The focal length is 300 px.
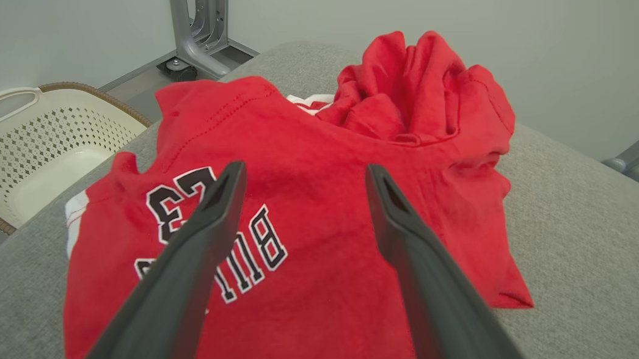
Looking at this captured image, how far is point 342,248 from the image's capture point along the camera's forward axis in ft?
0.395

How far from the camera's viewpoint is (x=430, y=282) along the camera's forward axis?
0.068 meters

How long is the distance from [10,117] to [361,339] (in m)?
0.616

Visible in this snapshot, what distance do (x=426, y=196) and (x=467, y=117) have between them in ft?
0.204

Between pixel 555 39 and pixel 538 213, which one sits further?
pixel 555 39

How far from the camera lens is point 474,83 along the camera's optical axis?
0.589 ft

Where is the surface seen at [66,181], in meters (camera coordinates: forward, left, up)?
(0.509, 0.470, -0.006)

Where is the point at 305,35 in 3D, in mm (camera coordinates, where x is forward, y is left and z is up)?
(676, 33, 342)

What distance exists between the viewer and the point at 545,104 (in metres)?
0.568

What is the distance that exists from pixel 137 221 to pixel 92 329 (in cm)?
4.3

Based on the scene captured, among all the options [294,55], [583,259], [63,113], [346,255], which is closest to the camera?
[346,255]

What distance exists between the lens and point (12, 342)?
12.8 cm

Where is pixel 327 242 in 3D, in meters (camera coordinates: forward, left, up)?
(0.120, -0.003, -0.025)

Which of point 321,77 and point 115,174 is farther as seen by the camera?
point 321,77

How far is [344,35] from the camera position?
0.638m

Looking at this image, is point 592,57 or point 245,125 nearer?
point 245,125

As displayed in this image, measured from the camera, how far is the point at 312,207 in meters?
0.123

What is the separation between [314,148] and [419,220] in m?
0.062

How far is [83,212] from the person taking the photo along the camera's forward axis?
0.143 meters

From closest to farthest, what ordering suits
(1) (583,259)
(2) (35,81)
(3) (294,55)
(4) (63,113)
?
(1) (583,259) < (3) (294,55) < (2) (35,81) < (4) (63,113)

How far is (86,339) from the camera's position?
0.108m

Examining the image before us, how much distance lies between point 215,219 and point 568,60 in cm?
66.0

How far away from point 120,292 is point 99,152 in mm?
574
